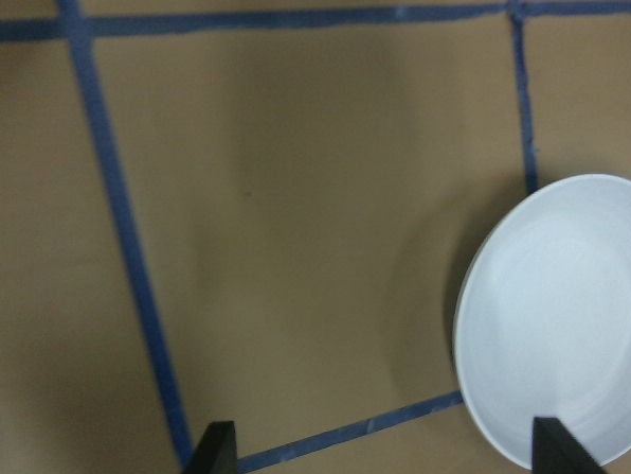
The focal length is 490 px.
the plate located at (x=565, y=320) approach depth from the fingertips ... 183 millimetres
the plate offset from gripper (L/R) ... right 145 millimetres
